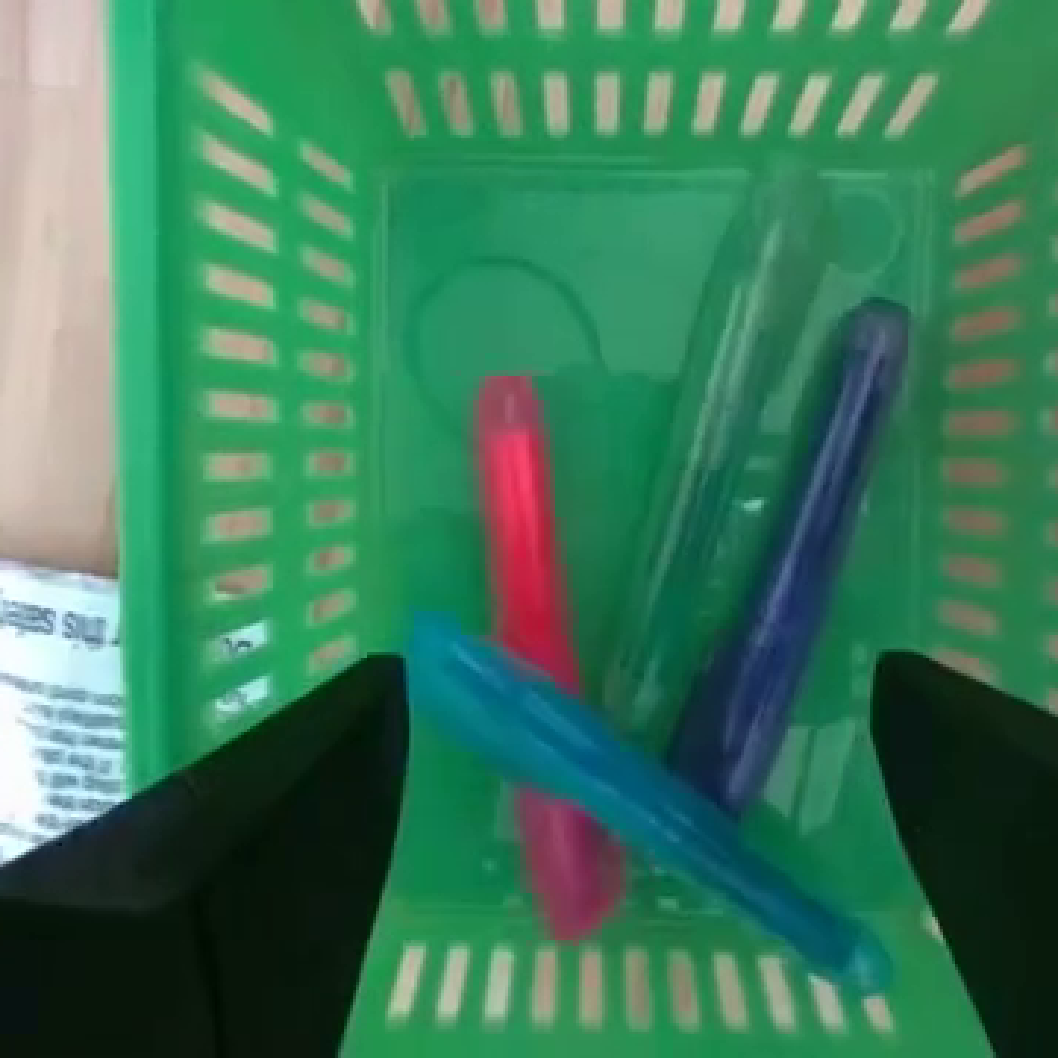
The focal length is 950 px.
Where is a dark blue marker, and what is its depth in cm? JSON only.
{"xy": [815, 530], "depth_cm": 14.2}
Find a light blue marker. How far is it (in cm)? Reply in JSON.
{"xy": [630, 800], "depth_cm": 13.4}
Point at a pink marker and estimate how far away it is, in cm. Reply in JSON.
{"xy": [521, 559], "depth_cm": 14.7}
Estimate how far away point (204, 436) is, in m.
0.106
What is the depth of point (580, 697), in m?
0.153
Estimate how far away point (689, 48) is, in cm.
11.9
